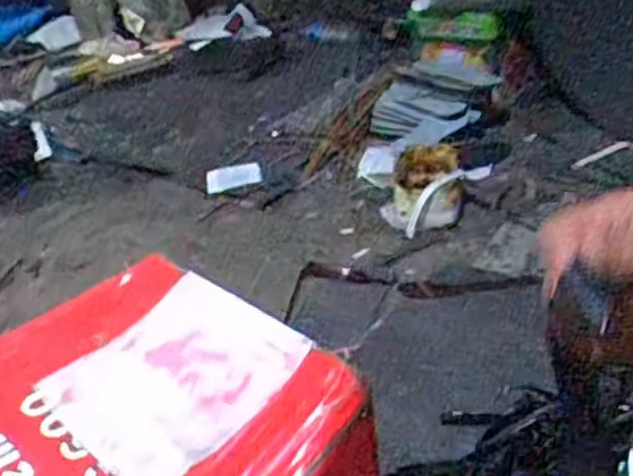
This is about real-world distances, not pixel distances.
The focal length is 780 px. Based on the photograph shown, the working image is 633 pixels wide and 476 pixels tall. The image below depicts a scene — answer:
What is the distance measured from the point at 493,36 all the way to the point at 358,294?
696 millimetres

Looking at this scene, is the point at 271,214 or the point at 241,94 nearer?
the point at 271,214

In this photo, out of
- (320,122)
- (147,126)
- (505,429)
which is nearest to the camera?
(505,429)

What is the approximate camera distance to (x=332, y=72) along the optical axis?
1876 mm

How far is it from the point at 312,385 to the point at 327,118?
1.405 meters

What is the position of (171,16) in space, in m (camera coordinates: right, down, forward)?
(-0.517, -0.788, 2.777)

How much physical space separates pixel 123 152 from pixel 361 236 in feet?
2.717

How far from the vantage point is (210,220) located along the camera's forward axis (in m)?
1.608

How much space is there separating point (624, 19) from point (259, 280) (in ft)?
2.902

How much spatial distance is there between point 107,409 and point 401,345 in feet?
2.322

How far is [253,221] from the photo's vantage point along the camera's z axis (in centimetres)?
159.0

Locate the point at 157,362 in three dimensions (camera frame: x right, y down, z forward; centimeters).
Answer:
(-10.5, 8.2, 51.2)

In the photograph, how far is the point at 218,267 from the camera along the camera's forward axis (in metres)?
1.537

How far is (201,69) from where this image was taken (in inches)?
86.65

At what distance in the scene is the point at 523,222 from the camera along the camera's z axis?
4.548ft

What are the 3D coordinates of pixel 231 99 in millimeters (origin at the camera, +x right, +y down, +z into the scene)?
(-231, -377, 2133)

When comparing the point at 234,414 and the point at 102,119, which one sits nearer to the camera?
the point at 234,414

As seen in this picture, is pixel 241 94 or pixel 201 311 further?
pixel 241 94

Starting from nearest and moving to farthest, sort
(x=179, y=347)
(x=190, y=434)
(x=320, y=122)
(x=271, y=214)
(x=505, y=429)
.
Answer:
(x=190, y=434) → (x=179, y=347) → (x=505, y=429) → (x=271, y=214) → (x=320, y=122)

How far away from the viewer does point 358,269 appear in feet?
4.428

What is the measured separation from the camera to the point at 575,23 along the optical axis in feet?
5.117

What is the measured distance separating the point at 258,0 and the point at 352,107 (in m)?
1.119

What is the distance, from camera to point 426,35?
1.767 metres
